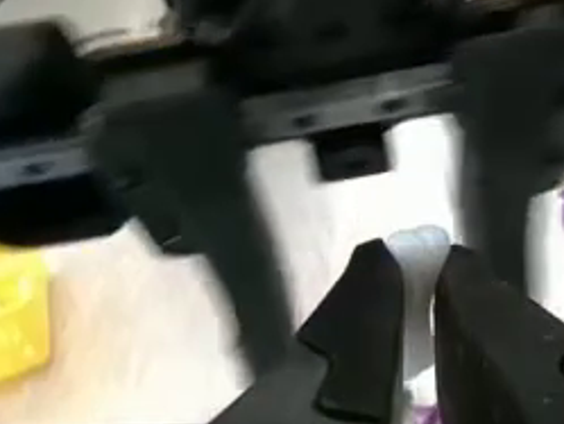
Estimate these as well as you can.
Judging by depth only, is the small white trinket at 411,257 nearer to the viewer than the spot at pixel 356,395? no
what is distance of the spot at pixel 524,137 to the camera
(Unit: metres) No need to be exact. Approximately 0.14 metres.
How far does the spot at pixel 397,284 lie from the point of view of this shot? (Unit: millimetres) Close to 91 millimetres.
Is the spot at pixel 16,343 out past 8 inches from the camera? yes
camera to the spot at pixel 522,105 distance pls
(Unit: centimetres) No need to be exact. The spot at pixel 522,105 sits about 14 centimetres away.
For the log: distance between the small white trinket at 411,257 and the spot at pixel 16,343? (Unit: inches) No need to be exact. They're about 15 inches apart.
